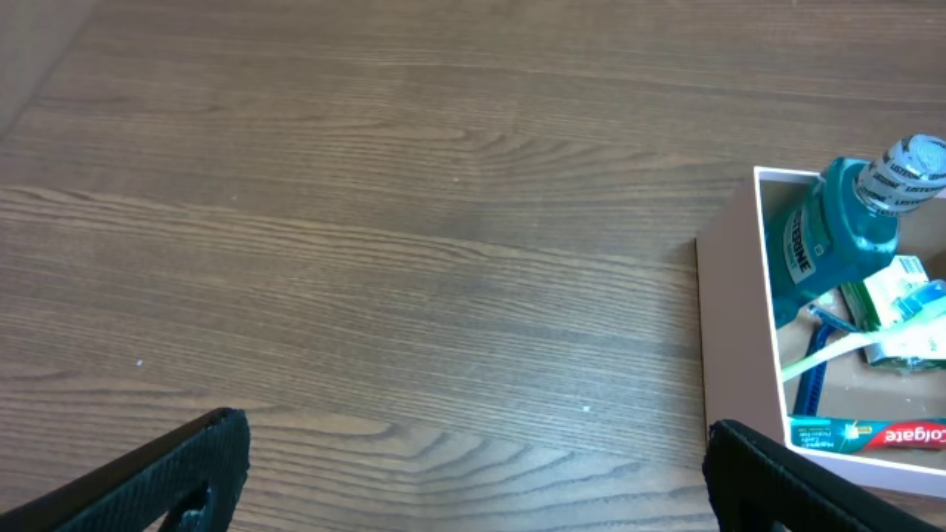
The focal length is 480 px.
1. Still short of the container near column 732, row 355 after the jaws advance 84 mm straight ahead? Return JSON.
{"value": true}
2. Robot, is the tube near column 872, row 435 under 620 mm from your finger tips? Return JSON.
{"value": true}
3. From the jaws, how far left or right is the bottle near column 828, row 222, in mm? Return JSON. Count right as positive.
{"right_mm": 211}
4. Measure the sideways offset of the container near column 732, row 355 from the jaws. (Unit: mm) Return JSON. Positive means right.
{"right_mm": 174}
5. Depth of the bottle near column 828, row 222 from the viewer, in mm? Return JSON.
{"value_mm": 283}
